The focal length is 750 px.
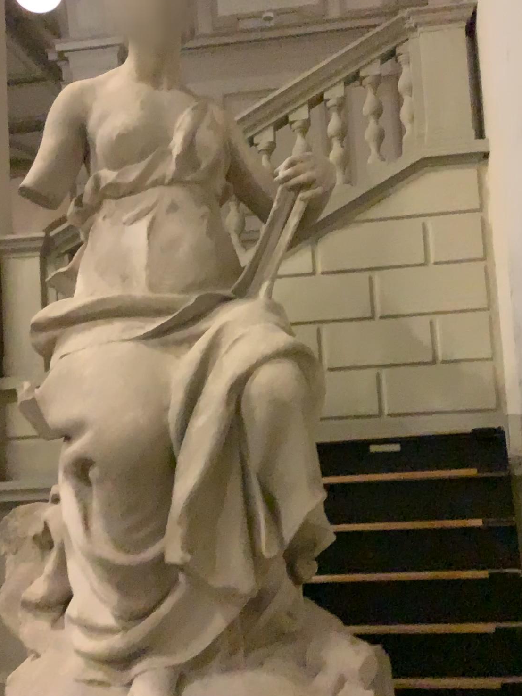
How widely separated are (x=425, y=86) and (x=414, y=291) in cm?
130

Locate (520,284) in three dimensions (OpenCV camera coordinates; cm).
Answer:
(146, -36, 422)

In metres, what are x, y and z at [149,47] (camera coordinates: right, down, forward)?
(-0.47, -1.27, 3.18)

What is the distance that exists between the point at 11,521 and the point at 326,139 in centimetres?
300

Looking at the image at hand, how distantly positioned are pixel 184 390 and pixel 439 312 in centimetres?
241

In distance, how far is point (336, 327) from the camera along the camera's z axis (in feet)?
15.0

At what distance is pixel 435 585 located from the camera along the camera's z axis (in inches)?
152

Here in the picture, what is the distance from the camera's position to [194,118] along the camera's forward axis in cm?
320

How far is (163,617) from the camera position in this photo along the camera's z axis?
258 cm

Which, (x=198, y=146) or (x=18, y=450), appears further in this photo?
(x=18, y=450)

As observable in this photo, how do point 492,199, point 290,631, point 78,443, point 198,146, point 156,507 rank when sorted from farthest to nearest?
point 492,199
point 198,146
point 290,631
point 78,443
point 156,507

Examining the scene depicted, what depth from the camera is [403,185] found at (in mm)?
4618

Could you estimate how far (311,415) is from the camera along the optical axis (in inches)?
118

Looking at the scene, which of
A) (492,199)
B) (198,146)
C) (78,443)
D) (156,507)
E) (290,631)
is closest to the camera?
(156,507)

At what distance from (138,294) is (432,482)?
6.39 ft

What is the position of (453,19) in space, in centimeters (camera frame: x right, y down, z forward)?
(119, -203, 464)

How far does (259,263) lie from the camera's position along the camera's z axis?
2925mm

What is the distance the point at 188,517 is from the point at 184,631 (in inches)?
19.1

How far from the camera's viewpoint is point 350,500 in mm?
4029

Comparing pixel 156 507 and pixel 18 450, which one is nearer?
pixel 156 507

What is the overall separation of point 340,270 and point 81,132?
6.46 ft

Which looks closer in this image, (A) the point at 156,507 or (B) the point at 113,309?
(A) the point at 156,507

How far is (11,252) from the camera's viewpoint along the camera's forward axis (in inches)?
192
